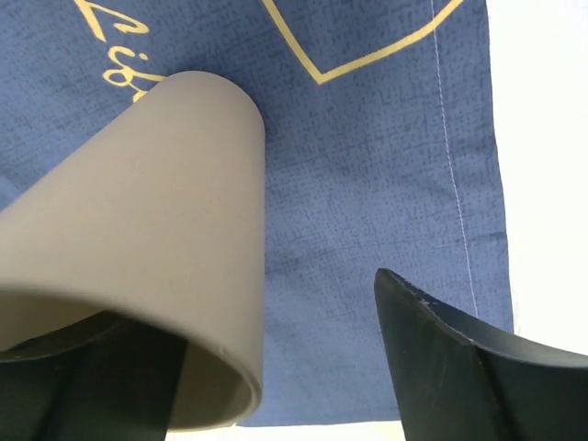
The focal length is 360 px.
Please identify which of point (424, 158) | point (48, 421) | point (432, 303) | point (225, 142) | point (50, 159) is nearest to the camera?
point (48, 421)

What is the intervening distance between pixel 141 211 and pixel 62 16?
13.4cm

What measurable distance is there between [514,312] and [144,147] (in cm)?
23.9

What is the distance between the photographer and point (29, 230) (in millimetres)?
79

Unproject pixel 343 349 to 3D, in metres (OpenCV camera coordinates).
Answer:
(0.038, 0.097, 0.276)

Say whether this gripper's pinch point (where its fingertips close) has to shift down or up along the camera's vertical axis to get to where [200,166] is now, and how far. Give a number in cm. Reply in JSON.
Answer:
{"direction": "up", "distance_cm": 3.7}

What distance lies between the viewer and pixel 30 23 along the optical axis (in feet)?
0.538

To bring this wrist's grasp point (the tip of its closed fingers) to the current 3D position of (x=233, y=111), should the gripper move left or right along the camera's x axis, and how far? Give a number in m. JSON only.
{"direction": "left", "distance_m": 0.020}

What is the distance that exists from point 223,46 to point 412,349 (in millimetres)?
143

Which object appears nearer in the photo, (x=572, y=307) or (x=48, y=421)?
(x=48, y=421)

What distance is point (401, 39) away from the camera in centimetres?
14.7

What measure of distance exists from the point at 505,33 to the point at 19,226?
0.176 m

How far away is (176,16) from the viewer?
0.154 metres

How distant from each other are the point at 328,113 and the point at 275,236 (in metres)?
0.082

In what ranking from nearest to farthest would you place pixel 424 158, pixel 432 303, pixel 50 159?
pixel 432 303 < pixel 424 158 < pixel 50 159

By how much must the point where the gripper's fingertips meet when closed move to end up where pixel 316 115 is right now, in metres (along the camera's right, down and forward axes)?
(0.015, -0.072, 0.023)

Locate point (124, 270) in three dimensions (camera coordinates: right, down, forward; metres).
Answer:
(-0.036, 0.010, 0.076)

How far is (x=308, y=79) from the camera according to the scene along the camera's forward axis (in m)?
0.162

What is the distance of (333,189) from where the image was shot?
195 millimetres

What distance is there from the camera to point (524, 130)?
163 millimetres

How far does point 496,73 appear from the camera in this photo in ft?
0.493

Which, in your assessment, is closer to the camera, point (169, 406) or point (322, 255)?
point (169, 406)

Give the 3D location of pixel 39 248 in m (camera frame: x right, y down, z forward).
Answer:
(-0.054, 0.005, 0.075)

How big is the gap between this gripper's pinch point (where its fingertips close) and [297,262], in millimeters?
80

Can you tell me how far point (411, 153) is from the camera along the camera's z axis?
0.177m

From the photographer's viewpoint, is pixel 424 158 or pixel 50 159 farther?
pixel 50 159

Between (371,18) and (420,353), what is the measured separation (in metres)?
0.127
